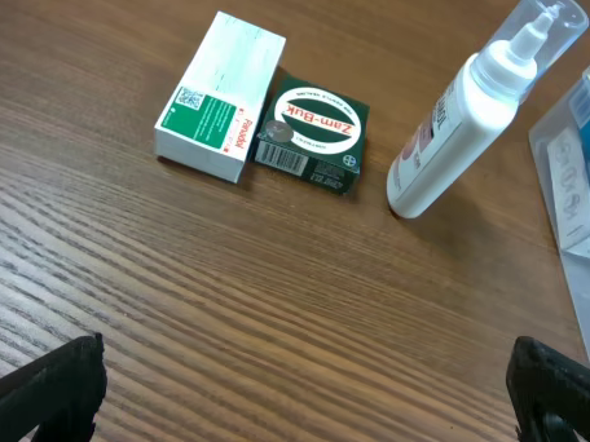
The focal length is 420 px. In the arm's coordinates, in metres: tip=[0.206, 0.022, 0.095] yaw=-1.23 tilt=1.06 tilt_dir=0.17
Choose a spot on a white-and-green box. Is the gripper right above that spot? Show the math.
White-and-green box: pixel (208, 119)
Spot straight below the gripper: (230, 418)
Offset right in the image ~ -0.033 m
Offset up in the image ~ 0.147 m
Image right, in the arm's axes = (cos(yaw), sin(yaw)) = (cos(-1.23), sin(-1.23)) = (0.334, -0.942)
Image up, in the arm's axes = (-sin(yaw), cos(yaw)) = (0.942, 0.334)
Move = offset right * image right + offset up * image up = -0.033 * (0.334, -0.942) + 0.147 * (0.942, 0.334) = (0.127, 0.080) m
Target = tip + move = (0.206, 0.022) + (0.127, 0.080) = (0.333, 0.102) m
Distance to move = sqrt(0.127**2 + 0.080**2) = 0.150 m
Lined up (within 0.02 m)? 0.150 >= 0.02, so no
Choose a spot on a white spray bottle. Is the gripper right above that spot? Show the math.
White spray bottle: pixel (476, 107)
Spot straight below the gripper: (230, 418)
Offset right in the image ~ 0.089 m
Offset up in the image ~ 0.126 m
Image right, in the arm's axes = (cos(yaw), sin(yaw)) = (cos(-1.23), sin(-1.23)) = (0.334, -0.942)
Image up, in the arm's axes = (-sin(yaw), cos(yaw)) = (0.942, 0.334)
Move = offset right * image right + offset up * image up = 0.089 * (0.334, -0.942) + 0.126 * (0.942, 0.334) = (0.148, -0.042) m
Target = tip + move = (0.206, 0.022) + (0.148, -0.042) = (0.354, -0.020) m
Distance to move = sqrt(0.148**2 + (-0.042)**2) = 0.154 m
Lined up (within 0.02 m)? 0.154 >= 0.02, so no
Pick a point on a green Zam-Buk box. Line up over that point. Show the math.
Green Zam-Buk box: pixel (312, 132)
Spot straight below the gripper: (230, 418)
Offset right in the image ~ 0.029 m
Offset up in the image ~ 0.156 m
Image right, in the arm's axes = (cos(yaw), sin(yaw)) = (cos(-1.23), sin(-1.23)) = (0.334, -0.942)
Image up, in the arm's axes = (-sin(yaw), cos(yaw)) = (0.942, 0.334)
Move = offset right * image right + offset up * image up = 0.029 * (0.334, -0.942) + 0.156 * (0.942, 0.334) = (0.157, 0.025) m
Target = tip + move = (0.206, 0.022) + (0.157, 0.025) = (0.363, 0.047) m
Distance to move = sqrt(0.157**2 + 0.025**2) = 0.159 m
Lined up already (within 0.02 m)? 0.159 >= 0.02, so no
